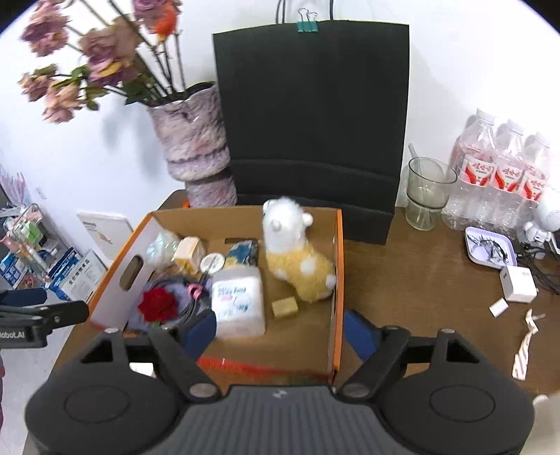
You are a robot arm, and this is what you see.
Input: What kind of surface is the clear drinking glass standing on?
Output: It is standing on a dark brown wooden tabletop.
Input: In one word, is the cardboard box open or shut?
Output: Open
Input: Looking at this photo, what's the depth of the black paper bag @ (311, 125)? In mm, please.
Output: Relative to the camera, the black paper bag @ (311, 125) sits at a depth of 304 mm.
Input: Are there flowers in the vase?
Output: Yes, there are flowers.
Input: How far apart are the spot @ (238, 300) and the spot @ (158, 304) in real space, point to point? In mm, please.
Output: A string stretched from the spot @ (238, 300) to the spot @ (158, 304) would measure 122 mm.
Input: how far away is the spot @ (158, 304) from the camera in this shot
In mm, please.
Output: The depth at the spot @ (158, 304) is 325 mm.
Input: Between the black paper bag @ (311, 125) and the small tray @ (490, 246), how far is it? In mm, please.
Output: A string stretched from the small tray @ (490, 246) to the black paper bag @ (311, 125) would measure 356 mm.
